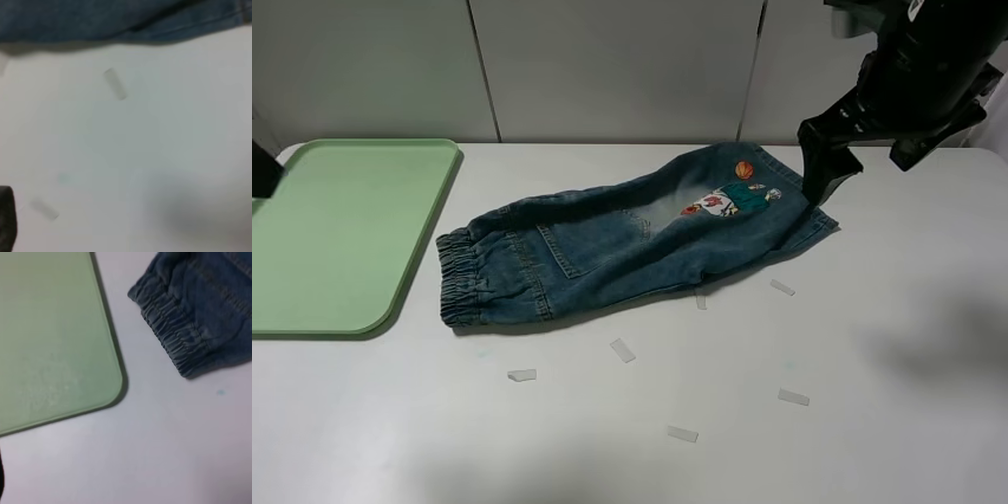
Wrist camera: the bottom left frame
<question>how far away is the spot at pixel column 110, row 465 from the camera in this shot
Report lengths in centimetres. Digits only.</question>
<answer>34.6</answer>
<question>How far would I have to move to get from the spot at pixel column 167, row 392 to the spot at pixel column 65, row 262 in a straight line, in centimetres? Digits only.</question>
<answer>20.5</answer>
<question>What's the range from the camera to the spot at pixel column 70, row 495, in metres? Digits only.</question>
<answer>0.344</answer>
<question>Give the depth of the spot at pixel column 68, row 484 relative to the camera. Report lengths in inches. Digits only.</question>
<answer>13.6</answer>
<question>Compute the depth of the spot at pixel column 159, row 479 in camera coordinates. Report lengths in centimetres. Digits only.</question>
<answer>34.2</answer>
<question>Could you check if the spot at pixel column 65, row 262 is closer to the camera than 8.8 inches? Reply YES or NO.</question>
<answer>NO</answer>
